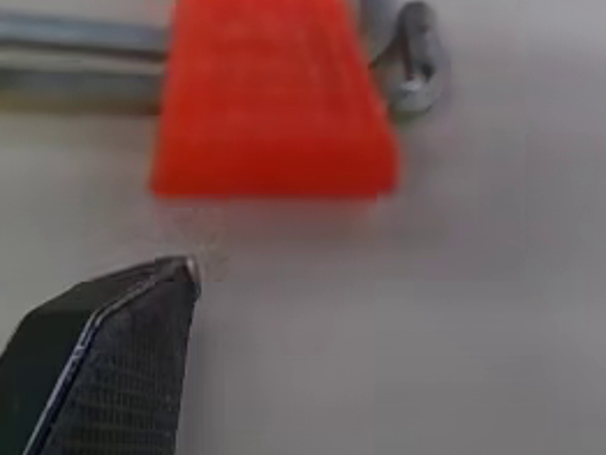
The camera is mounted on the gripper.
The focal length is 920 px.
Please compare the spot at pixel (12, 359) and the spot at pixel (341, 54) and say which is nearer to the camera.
The spot at pixel (12, 359)
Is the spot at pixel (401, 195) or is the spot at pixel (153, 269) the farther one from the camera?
The spot at pixel (401, 195)
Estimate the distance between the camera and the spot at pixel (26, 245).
~10.9 centimetres
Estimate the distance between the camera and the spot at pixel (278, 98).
~10.5 centimetres
